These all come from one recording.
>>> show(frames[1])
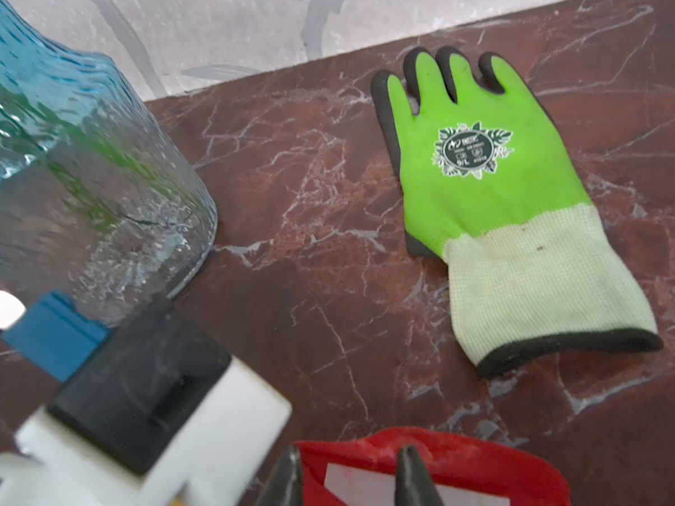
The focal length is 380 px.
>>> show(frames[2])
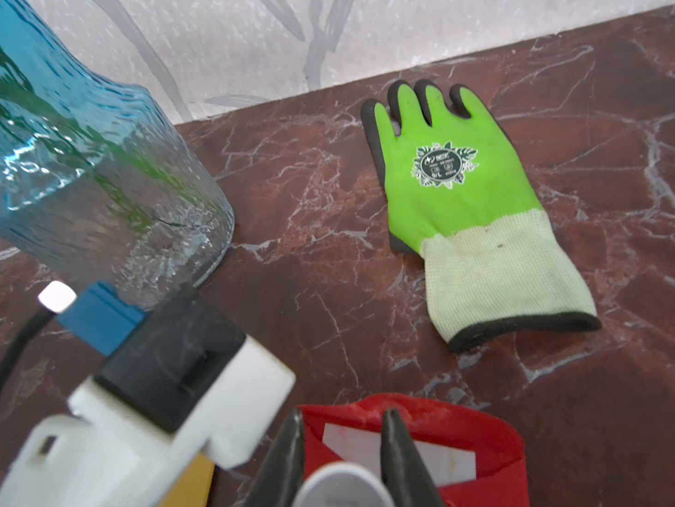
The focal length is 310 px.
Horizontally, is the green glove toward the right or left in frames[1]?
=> Right.
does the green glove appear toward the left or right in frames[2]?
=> Right.
